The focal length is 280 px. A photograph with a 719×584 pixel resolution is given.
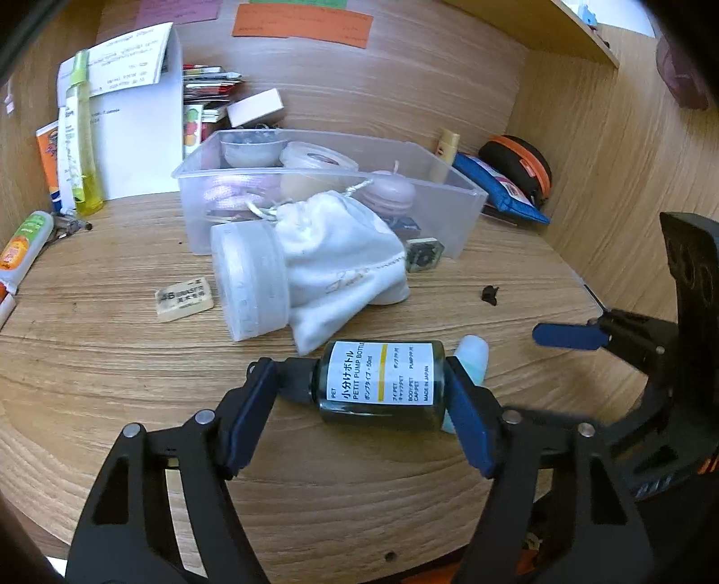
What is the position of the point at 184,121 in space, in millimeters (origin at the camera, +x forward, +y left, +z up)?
(234, 210, 203)

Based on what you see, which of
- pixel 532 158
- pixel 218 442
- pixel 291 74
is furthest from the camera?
pixel 532 158

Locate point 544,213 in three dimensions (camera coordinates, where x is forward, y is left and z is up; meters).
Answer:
(0.390, -0.323, 0.134)

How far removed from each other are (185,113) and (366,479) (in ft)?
1.268

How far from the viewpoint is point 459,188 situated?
21.4 centimetres

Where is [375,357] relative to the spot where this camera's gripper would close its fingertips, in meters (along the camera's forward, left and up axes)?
(-0.025, -0.007, 0.009)

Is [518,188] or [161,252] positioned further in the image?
[518,188]

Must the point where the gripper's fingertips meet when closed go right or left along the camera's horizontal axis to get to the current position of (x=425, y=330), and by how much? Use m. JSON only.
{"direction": "right", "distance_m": 0.047}

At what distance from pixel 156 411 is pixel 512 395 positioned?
0.217 meters

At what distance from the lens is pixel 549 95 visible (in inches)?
12.24

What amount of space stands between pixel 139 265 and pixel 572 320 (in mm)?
428

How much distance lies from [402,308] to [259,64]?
40.4cm

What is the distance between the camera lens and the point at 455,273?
0.252 m

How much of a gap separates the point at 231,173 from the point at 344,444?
0.582ft

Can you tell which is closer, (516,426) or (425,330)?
(516,426)

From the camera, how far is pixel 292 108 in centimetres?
35.4

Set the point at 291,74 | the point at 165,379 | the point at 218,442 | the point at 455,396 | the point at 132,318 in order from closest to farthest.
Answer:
the point at 218,442, the point at 455,396, the point at 165,379, the point at 132,318, the point at 291,74

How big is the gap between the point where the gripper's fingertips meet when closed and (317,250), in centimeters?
5.8

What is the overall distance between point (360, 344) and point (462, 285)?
0.159m

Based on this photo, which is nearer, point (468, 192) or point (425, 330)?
point (425, 330)

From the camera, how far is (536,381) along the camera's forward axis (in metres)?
0.169

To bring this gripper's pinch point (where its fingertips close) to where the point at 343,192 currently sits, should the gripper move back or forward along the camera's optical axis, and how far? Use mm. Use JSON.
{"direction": "forward", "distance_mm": 62}

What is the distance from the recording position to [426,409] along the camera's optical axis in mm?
96

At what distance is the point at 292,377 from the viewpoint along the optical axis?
110mm

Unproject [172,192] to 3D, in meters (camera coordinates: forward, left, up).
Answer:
(0.274, 0.236, 0.124)

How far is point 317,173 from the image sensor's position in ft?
0.580

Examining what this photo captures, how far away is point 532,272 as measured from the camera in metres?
0.294
